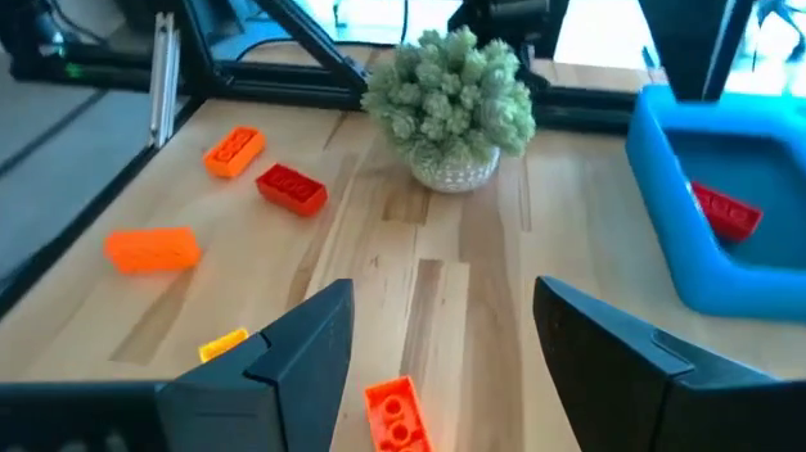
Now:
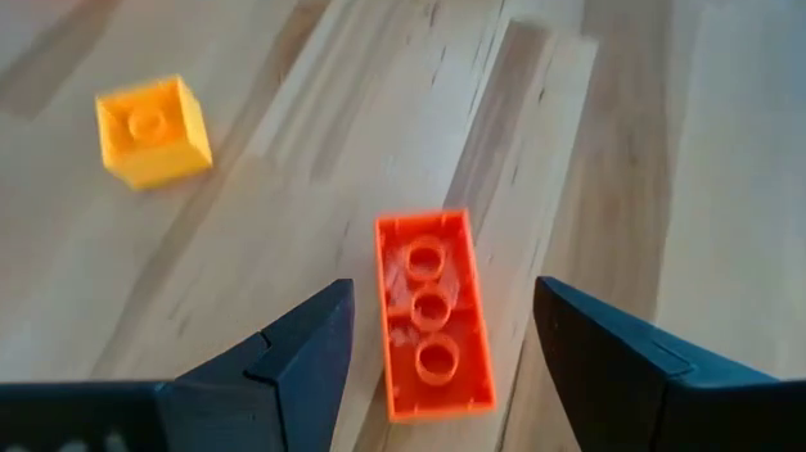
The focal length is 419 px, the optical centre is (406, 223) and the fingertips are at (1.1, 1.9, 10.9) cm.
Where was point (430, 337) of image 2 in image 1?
[403, 449]
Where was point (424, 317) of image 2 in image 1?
[396, 439]
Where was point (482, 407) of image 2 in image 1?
out of view
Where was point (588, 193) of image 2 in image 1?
[477, 354]
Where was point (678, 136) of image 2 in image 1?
[520, 311]
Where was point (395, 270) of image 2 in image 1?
[378, 416]
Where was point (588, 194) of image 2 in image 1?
[477, 354]
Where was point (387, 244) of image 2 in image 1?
[372, 403]
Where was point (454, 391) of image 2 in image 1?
out of view
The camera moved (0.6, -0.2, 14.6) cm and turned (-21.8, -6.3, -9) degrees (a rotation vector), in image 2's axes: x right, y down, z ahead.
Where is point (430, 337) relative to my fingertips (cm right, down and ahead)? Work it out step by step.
In image 1: (403, 449)
Lens distortion: small
Without the rotation = (403, 449) rotated by (21.8, 6.3, 9) degrees = (428, 272)
Parallax in y = 272 - 337 = -65 px
Pixels from centre = 272 - 223 = 49 px
Depth = (focal length · move down - pixels from centre · move ahead) / parallax = (419 · (-0.2) - 49 · 14.6) / (-65) = (-83.8 - 715.4) / (-65) = -799.2 / (-65) = 12.3 cm
Right of the camera = (x - centre x) · depth / focal length = (430 - 406) · 12.3 / 419 = 0.7 cm
Down from the camera = (y - centre y) · depth / focal length = (337 - 223) · 12.3 / 419 = 3.3 cm
Offset = (right, down, depth) - fingertips = (0.7, 3.3, 12.3) - (1.1, 1.9, 10.9) = (-0.4, 1.4, 1.4) cm
Between the fingers? no
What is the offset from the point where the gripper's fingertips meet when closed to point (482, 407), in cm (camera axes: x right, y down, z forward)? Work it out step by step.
In image 1: out of view, so can't triangulate
Estimated depth ≈ 12.2 cm
Right of the camera = (x - centre x) · depth / focal length = (482 - 406) · 12.2 / 419 = 2.2 cm
Down from the camera = (y - centre y) · depth / focal length = (407 - 223) · 12.2 / 419 = 5.4 cm
Offset = (right, down, depth) - fingertips = (2.2, 5.4, 12.2) - (1.1, 1.9, 10.9) = (1.1, 3.5, 1.3) cm
Between the fingers? no
